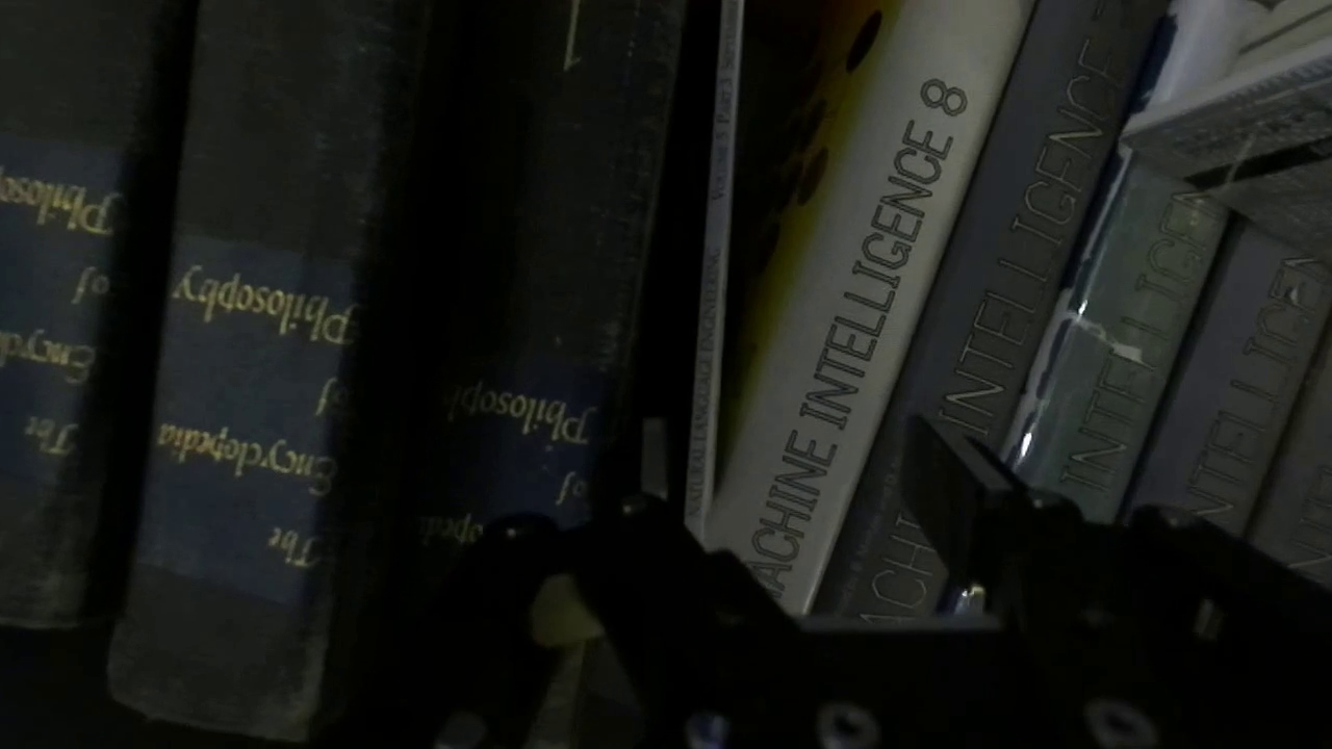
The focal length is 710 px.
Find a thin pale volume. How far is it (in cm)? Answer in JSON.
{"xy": [918, 58], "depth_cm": 21.6}
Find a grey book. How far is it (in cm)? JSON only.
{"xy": [1246, 355], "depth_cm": 21.8}
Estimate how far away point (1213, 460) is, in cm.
21.8
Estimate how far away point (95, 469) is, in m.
0.134
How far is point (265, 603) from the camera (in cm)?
13.5
